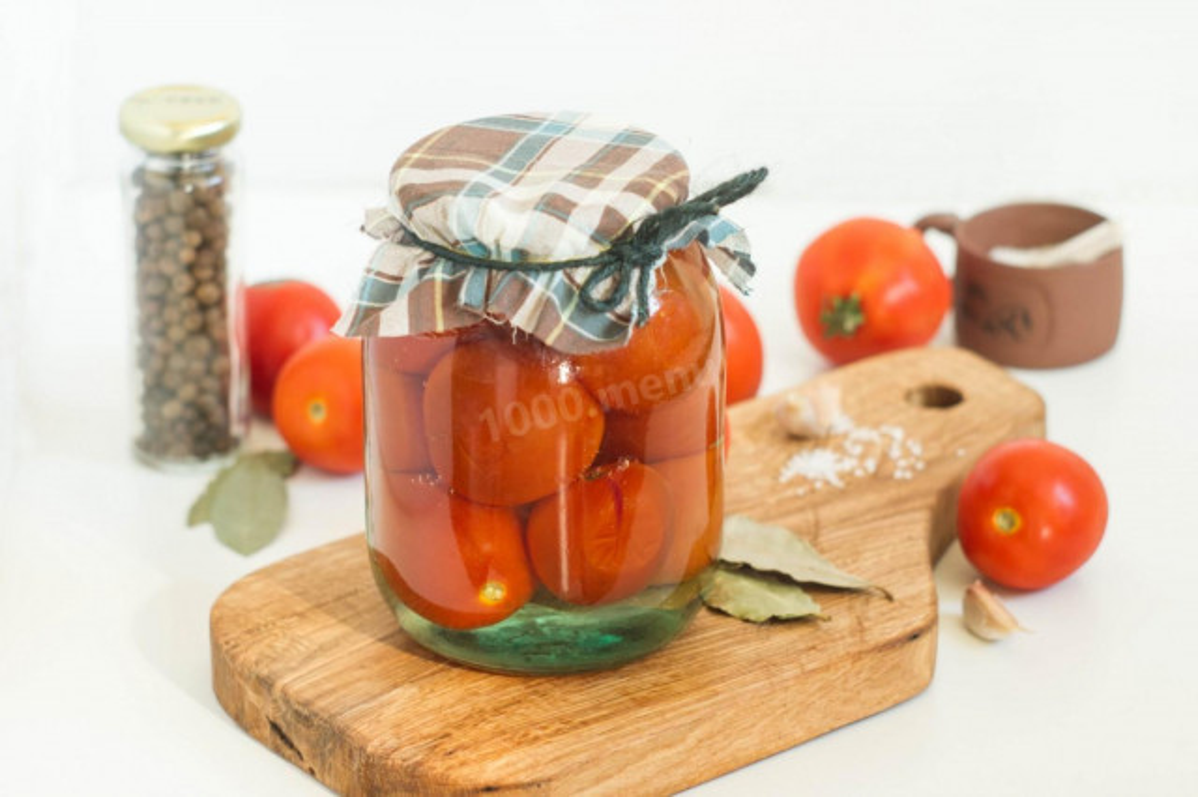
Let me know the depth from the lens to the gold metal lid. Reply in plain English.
97.9 cm, roughly.
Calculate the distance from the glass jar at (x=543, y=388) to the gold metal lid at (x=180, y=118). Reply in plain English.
Approximately 23.7 cm.
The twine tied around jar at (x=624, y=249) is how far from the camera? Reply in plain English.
Close to 78.9 cm.
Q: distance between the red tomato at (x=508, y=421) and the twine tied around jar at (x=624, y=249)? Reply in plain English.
6.1 cm
